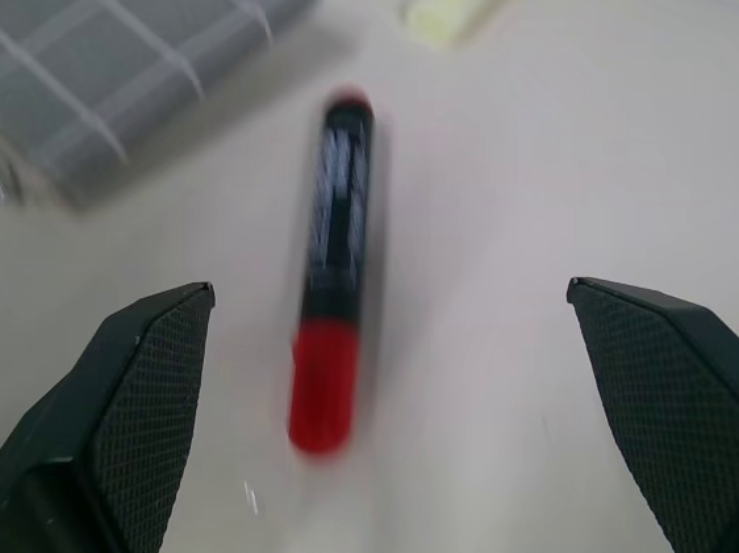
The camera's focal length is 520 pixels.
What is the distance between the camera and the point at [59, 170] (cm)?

about 15.3 centimeters

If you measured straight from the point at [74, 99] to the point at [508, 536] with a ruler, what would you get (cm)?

about 18.3 centimeters

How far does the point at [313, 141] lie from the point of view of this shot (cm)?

about 18.9 centimeters

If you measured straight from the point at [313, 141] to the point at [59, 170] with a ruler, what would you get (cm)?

about 8.4 centimeters

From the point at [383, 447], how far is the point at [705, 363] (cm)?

about 8.9 centimeters

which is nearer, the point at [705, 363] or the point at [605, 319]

the point at [705, 363]

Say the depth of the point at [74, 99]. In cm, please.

about 16.4 centimeters

